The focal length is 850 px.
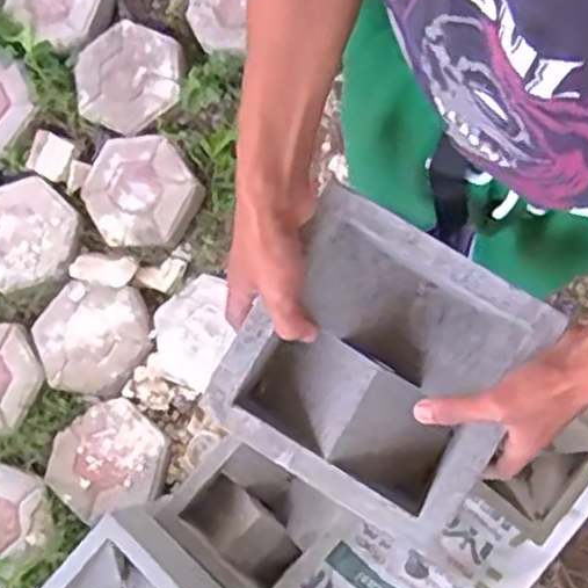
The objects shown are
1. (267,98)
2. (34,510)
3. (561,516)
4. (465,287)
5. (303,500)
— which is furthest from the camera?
(34,510)

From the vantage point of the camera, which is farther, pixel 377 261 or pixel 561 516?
pixel 561 516

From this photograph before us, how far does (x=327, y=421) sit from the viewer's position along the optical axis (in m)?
0.621

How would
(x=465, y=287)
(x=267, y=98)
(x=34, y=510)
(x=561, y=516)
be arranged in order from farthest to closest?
(x=34, y=510)
(x=561, y=516)
(x=465, y=287)
(x=267, y=98)

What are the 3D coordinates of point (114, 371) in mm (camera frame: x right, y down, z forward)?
(-311, 134, 1515)

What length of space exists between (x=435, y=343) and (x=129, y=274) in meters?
1.002

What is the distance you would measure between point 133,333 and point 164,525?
473mm

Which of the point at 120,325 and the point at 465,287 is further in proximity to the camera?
the point at 120,325

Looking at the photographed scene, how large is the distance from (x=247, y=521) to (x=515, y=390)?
0.649 m

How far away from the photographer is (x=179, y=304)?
1.519 meters

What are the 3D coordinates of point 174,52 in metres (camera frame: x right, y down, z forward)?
(-0.215, -0.435, 1.542)

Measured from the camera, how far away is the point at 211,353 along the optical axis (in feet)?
4.928

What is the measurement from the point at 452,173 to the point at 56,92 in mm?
1200

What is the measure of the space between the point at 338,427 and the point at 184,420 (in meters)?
0.941

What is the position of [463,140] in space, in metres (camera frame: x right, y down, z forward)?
(0.088, -0.079, 0.435)

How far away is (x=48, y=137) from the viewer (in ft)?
5.234

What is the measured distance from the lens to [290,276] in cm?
58.8

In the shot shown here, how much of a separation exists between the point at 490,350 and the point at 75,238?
1.117m

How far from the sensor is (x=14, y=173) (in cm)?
160.2

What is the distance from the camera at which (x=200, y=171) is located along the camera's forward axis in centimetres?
154.9

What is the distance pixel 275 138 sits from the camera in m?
0.554

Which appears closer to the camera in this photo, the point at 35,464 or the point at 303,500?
the point at 303,500

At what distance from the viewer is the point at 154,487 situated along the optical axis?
4.860ft
